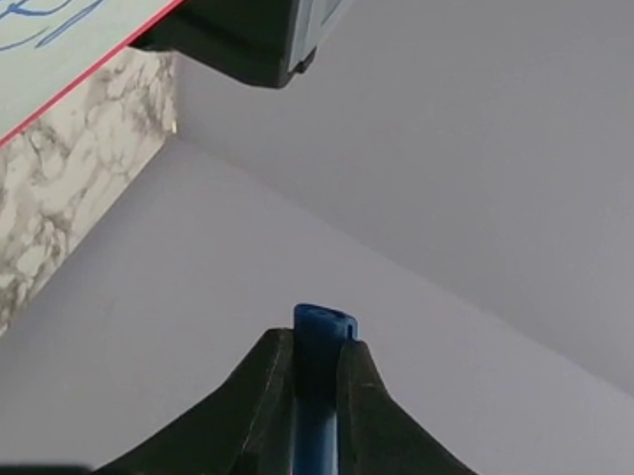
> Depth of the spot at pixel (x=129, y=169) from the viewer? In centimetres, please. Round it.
88 cm
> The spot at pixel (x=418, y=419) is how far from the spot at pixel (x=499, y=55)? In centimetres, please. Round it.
47 cm
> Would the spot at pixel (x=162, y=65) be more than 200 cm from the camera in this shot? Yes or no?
no
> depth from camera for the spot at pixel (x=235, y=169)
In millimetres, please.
978 mm
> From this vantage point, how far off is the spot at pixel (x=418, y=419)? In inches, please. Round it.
34 in
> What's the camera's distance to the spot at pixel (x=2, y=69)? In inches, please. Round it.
13 in
